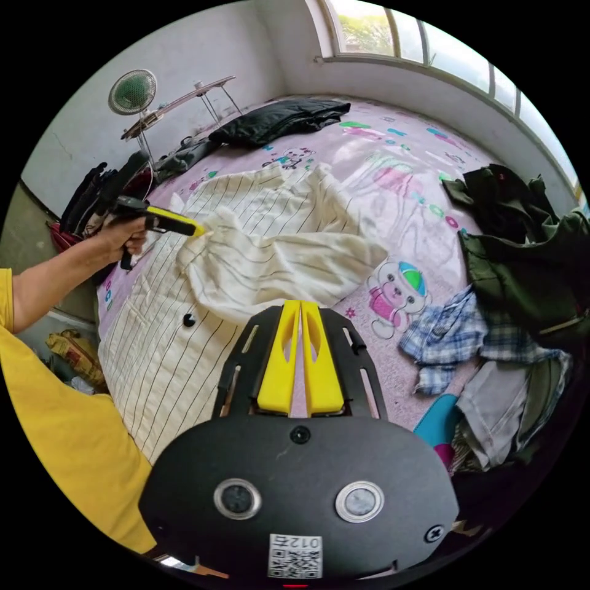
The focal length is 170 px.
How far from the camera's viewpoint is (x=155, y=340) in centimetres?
23.4

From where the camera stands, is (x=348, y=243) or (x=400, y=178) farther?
(x=400, y=178)

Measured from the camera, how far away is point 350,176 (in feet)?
1.001

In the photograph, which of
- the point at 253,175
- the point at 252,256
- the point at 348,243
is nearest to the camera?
the point at 348,243

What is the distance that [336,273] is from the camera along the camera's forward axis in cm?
19.2

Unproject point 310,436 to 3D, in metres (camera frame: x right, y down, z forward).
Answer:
(0.004, 0.042, 0.043)

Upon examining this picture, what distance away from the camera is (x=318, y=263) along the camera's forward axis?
19.6 centimetres

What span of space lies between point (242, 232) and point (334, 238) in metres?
0.152

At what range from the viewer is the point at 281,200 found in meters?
0.286

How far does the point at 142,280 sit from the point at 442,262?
1.887ft

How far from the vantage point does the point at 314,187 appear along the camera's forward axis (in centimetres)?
26.8

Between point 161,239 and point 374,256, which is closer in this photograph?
point 374,256

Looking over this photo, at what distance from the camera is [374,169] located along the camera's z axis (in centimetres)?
30.6

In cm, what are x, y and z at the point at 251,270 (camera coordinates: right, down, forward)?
(-6.5, -4.2, 23.8)

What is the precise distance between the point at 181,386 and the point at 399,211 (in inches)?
18.43

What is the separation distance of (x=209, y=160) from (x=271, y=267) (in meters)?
0.611

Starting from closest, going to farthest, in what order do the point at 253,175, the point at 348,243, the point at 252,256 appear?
the point at 348,243
the point at 252,256
the point at 253,175

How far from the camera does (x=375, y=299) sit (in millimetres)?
214

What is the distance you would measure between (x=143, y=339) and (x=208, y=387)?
18.0 cm

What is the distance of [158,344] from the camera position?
228mm

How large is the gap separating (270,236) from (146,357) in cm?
30.5

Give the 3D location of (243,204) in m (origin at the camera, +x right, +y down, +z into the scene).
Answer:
(-0.108, -0.192, 0.308)
